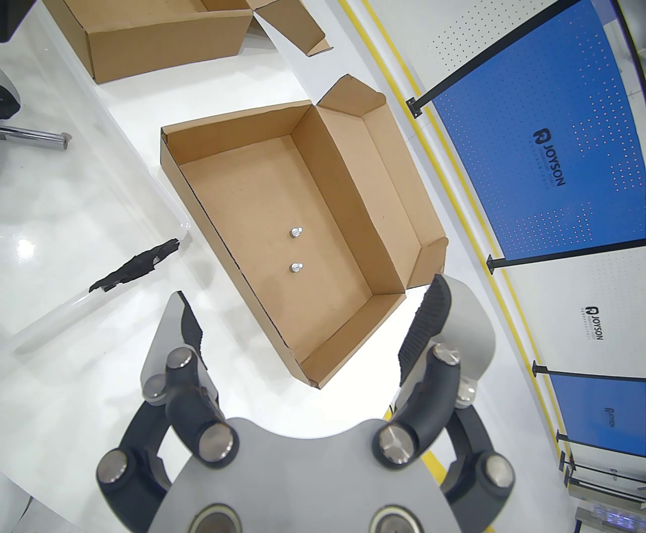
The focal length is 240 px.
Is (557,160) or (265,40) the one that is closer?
(265,40)

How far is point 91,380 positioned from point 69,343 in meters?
0.042

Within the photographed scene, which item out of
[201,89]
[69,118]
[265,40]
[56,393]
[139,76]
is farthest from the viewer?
[265,40]

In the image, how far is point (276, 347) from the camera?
317mm

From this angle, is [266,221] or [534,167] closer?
[266,221]

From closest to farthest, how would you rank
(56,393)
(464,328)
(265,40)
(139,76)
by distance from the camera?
(464,328)
(56,393)
(139,76)
(265,40)

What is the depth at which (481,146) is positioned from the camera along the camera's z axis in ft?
5.242

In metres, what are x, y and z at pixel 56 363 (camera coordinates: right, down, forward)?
(-0.248, 0.094, 0.217)

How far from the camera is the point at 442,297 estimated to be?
0.093 meters

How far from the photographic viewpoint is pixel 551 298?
1952 mm

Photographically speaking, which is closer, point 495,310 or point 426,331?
point 426,331

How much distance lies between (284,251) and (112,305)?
209mm

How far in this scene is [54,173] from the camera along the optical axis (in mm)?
232

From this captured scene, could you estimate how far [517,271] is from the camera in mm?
2009

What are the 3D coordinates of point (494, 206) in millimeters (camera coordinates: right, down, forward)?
(1386, -446, 1790)

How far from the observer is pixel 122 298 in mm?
253

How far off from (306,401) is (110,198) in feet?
1.168

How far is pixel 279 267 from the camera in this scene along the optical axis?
13.78 inches

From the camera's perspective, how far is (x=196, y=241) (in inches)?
11.76

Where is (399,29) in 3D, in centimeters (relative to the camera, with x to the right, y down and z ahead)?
(54.6, -151.8, 143.0)

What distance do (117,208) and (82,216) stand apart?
3.4 centimetres

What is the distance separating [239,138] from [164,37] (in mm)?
138

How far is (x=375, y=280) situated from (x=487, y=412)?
2170 mm
